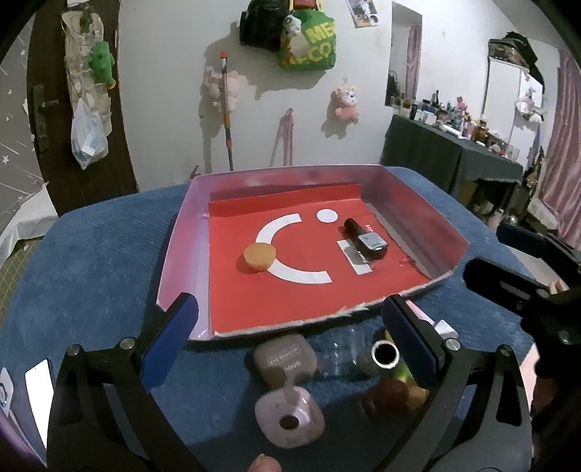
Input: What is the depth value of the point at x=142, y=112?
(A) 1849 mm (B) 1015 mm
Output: B
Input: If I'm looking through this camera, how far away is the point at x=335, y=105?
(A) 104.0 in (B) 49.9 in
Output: B
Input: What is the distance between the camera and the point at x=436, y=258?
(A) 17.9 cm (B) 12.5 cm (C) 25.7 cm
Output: C
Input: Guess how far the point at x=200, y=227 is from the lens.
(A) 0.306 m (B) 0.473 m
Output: A
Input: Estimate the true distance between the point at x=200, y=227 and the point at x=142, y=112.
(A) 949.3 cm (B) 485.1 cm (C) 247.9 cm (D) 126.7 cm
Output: D
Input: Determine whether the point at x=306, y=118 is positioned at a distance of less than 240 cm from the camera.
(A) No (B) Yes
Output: B
